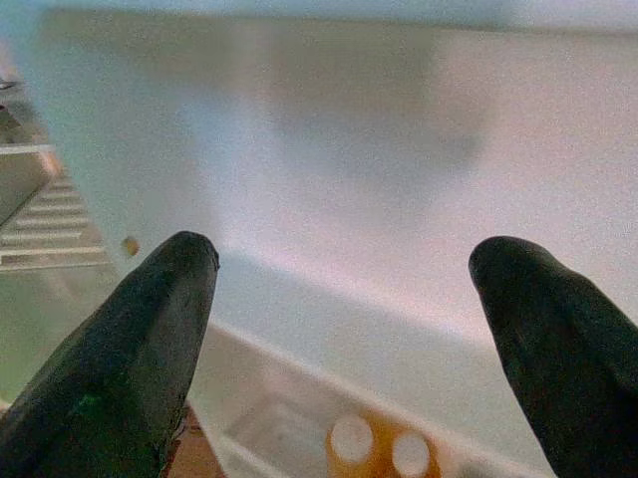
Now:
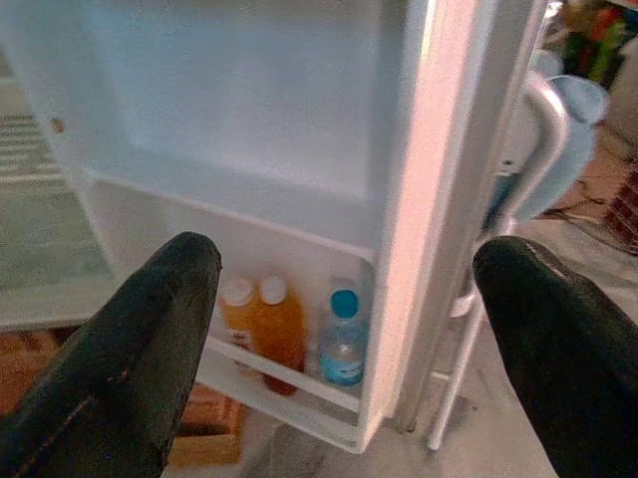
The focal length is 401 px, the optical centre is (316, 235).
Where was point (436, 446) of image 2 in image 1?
out of view
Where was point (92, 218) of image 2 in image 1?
hidden
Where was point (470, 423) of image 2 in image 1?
out of view
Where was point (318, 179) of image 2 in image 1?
hidden
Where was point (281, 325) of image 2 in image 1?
out of view
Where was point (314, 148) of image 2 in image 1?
hidden
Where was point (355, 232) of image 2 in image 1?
out of view
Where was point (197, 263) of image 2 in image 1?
on the gripper
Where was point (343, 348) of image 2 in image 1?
out of view
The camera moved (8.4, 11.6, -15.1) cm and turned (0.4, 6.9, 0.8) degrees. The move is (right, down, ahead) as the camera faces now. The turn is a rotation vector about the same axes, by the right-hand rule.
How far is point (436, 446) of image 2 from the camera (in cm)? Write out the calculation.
Match in image 1: out of view, so can't triangulate
Estimated depth ≈ 78.1 cm
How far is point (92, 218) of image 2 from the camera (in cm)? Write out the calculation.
Match in image 1: hidden, so can't triangulate
Estimated depth ≈ 44.1 cm
